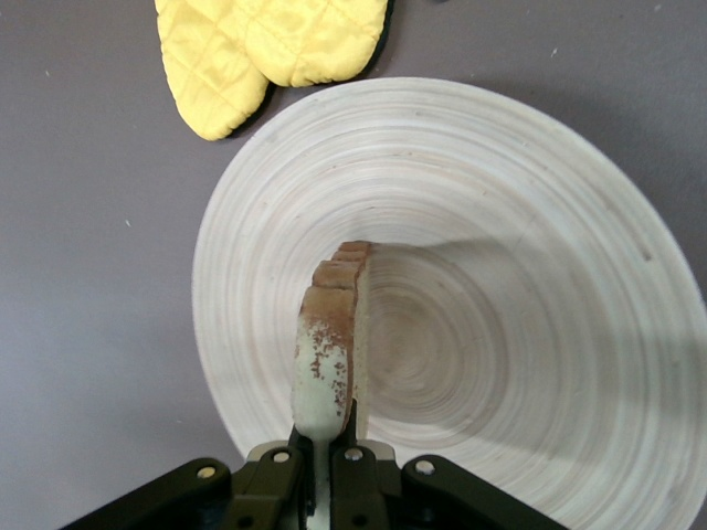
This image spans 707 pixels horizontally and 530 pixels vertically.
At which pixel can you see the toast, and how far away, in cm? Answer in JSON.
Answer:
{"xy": [329, 331], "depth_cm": 12.3}

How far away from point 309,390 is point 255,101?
221 mm

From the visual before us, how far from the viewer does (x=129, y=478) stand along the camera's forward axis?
517 mm

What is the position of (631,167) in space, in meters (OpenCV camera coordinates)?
(0.127, -0.046, 0.196)

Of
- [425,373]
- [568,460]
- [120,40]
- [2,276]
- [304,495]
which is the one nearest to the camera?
[304,495]

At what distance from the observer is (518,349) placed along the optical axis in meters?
0.223

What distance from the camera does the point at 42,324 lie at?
0.555 meters

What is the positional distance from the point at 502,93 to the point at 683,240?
0.110 metres

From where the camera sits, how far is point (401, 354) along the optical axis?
274mm

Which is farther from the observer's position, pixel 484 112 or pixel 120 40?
pixel 120 40

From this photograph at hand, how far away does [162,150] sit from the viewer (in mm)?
360

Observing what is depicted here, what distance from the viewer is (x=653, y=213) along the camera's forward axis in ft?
0.514

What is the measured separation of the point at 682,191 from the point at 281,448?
0.651ft

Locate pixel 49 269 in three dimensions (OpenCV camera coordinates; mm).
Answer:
(-372, 4, 514)

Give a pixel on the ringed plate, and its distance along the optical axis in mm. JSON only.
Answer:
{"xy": [530, 276], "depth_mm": 206}

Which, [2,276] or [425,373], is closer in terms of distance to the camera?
[425,373]

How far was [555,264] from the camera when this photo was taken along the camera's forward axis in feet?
0.637

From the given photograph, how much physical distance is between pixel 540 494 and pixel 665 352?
102 mm

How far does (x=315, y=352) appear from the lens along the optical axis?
0.121 meters
